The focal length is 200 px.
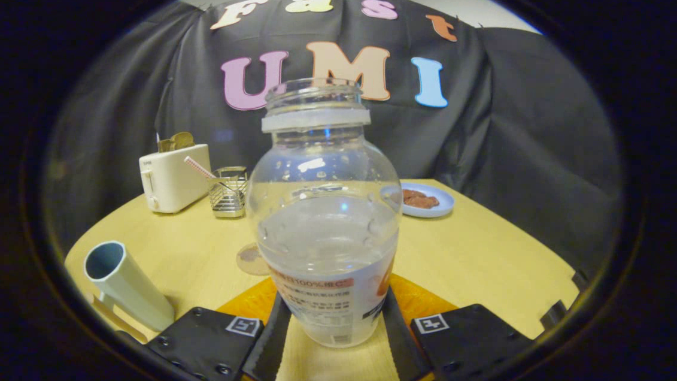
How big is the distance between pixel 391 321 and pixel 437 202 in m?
0.405

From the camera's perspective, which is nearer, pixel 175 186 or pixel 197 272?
pixel 197 272

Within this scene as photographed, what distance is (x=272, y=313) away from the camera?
0.082 m

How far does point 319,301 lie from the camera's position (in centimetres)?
7.4

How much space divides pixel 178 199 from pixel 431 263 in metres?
0.538

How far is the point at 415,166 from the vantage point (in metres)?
0.742

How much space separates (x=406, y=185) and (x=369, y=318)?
18.23 inches

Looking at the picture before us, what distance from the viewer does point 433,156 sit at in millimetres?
719

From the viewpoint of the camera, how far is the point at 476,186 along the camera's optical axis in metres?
0.753

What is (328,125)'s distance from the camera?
0.067 meters

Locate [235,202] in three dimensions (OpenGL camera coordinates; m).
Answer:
(-0.210, -0.026, -0.362)

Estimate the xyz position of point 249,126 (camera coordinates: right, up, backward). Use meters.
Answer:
(-0.359, 0.298, -0.699)

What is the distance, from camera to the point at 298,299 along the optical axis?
0.252ft

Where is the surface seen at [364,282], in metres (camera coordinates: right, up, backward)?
(0.011, -0.043, -0.072)

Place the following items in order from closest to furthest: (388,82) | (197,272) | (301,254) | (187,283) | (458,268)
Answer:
(301,254)
(187,283)
(197,272)
(458,268)
(388,82)

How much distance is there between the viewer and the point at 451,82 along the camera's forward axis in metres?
0.637

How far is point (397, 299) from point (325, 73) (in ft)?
2.670

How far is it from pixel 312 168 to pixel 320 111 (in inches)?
0.94

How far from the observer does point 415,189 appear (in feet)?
1.625

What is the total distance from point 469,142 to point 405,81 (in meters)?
0.402

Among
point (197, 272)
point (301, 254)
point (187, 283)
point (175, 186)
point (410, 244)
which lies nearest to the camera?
point (301, 254)

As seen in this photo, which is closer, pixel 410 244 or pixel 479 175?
pixel 410 244
